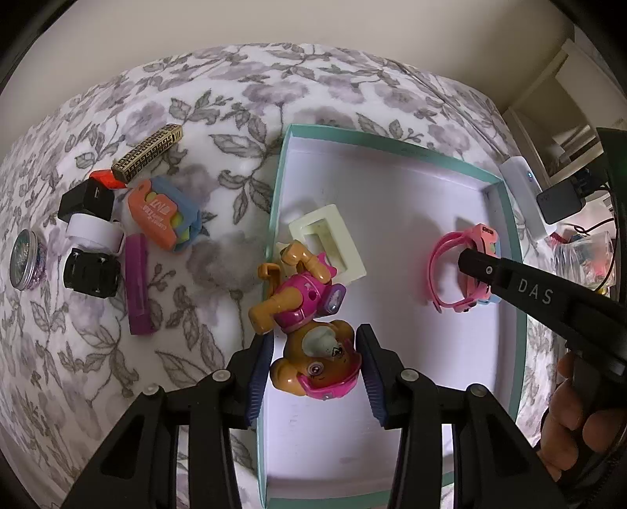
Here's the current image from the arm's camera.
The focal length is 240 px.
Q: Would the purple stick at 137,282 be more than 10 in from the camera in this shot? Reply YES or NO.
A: NO
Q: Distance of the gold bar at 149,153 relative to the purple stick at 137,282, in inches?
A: 4.5 in
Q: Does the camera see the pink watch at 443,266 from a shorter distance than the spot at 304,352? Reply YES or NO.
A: NO
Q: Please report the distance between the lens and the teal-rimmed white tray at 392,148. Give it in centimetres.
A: 18.7 cm
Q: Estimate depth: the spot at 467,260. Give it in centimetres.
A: 14.8 cm
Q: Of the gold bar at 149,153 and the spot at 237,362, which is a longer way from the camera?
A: the gold bar at 149,153
